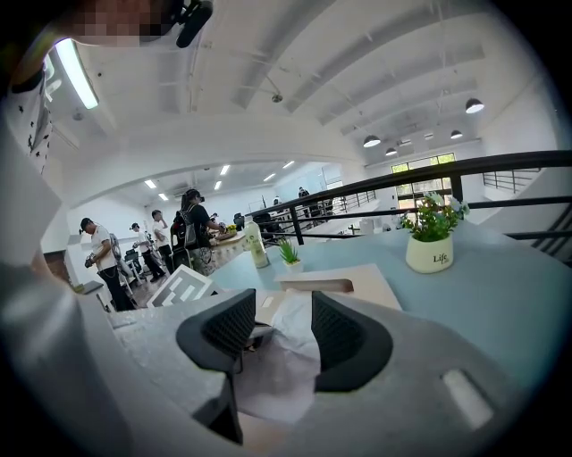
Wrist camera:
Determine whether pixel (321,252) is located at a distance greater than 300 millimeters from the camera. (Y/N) Y
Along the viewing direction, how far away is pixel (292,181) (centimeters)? ~590 centimeters
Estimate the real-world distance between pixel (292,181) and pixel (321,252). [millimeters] ~5767 millimeters
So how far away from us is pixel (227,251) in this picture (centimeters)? ~155 centimeters
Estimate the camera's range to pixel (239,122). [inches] ~108 inches
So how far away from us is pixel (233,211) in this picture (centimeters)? ~586 centimeters
